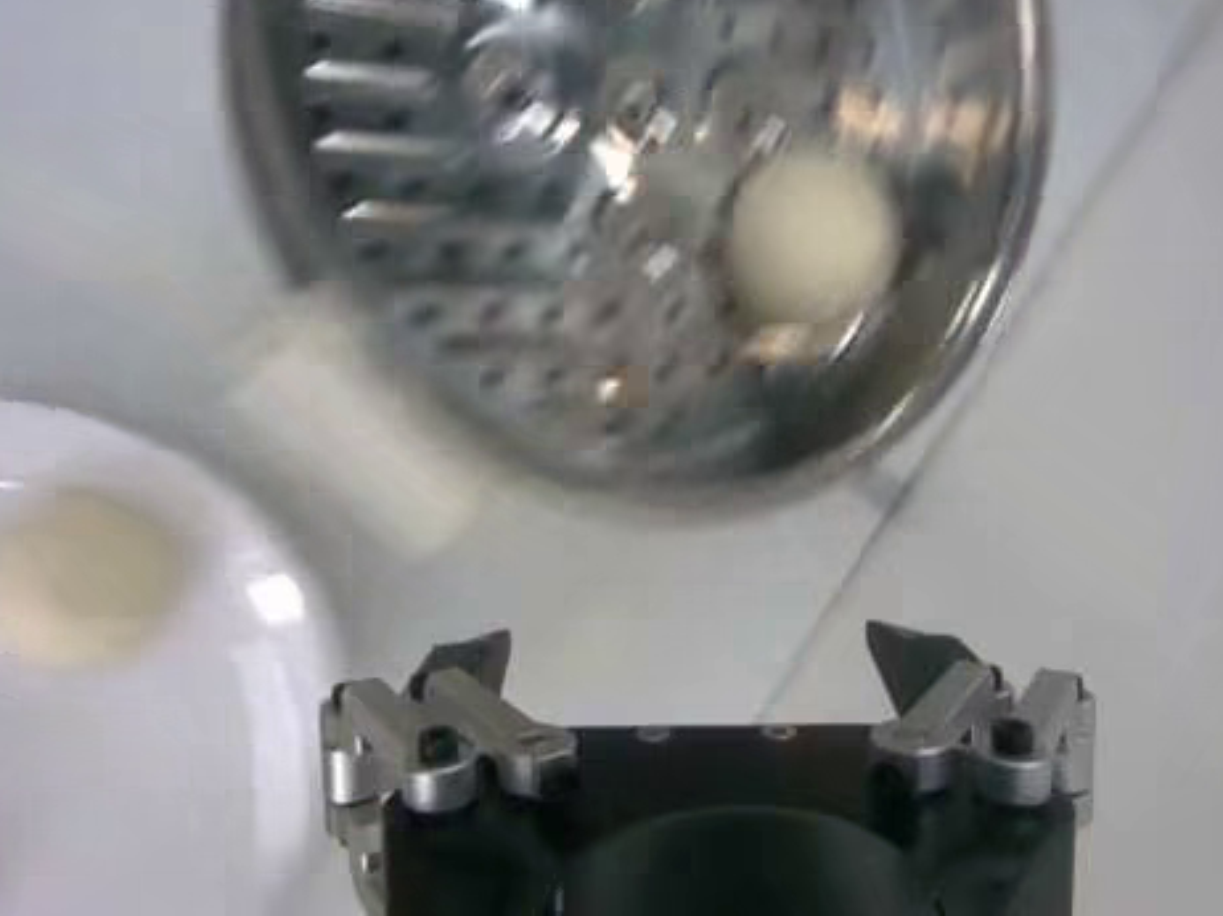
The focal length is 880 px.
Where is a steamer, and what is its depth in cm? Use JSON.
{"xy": [464, 234], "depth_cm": 31.9}
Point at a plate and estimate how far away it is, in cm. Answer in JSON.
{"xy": [199, 708], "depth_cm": 42.9}
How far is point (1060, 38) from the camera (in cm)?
61.3
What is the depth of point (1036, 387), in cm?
62.5
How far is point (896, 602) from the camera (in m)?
0.613
